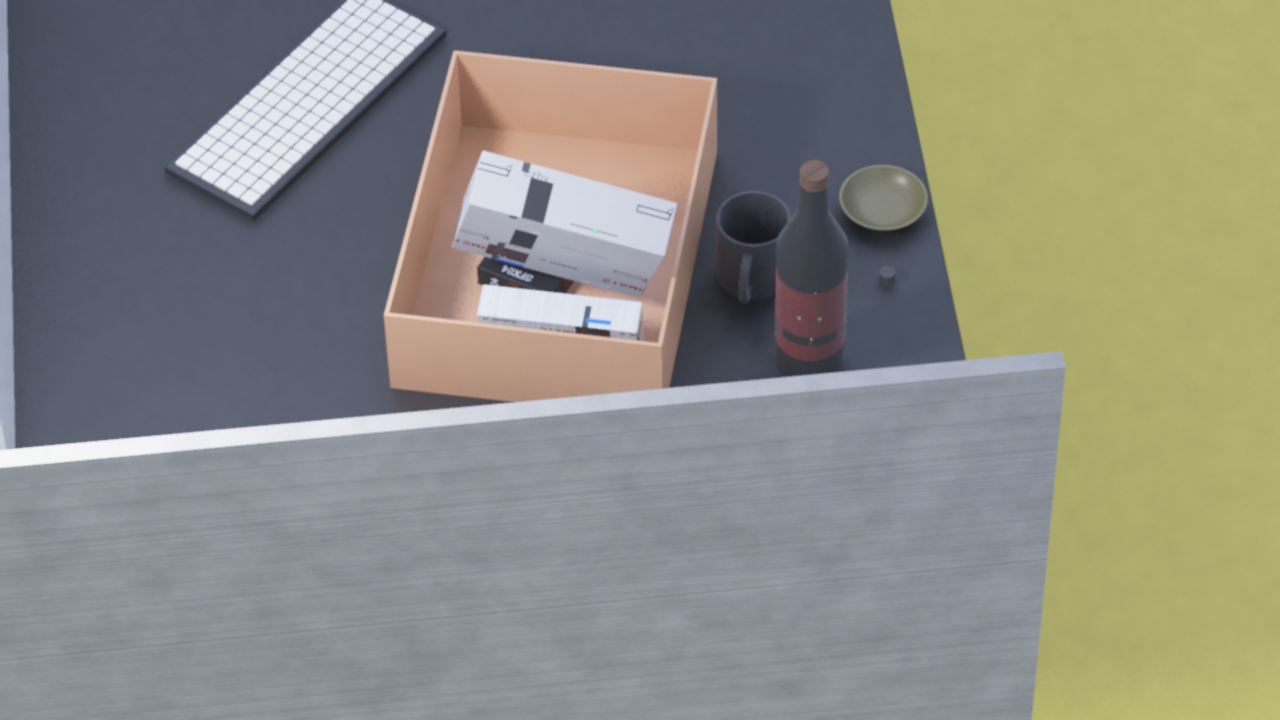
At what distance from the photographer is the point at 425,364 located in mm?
4582

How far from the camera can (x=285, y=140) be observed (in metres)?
4.841

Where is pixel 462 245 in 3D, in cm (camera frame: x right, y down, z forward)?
(-19.2, -12.4, 460.1)

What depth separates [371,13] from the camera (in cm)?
497.3

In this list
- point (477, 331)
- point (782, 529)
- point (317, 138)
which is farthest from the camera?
point (317, 138)

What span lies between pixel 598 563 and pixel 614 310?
0.446 m

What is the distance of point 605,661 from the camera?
4304 millimetres

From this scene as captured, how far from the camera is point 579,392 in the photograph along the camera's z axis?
15.014 ft

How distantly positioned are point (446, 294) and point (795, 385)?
2.562 ft

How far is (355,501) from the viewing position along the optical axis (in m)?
4.065

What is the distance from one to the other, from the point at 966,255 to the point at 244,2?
1213mm

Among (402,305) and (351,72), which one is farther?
(351,72)

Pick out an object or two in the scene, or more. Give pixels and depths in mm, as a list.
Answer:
- bottle (811, 283): 4489 mm
- cap (886, 276): 4695 mm

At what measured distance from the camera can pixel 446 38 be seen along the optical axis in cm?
496.7

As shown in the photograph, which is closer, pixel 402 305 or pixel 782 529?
pixel 782 529

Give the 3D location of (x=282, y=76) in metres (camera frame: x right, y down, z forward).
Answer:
(-0.413, -0.328, 4.907)

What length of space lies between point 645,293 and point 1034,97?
139.7 cm

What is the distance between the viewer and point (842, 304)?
14.905 feet
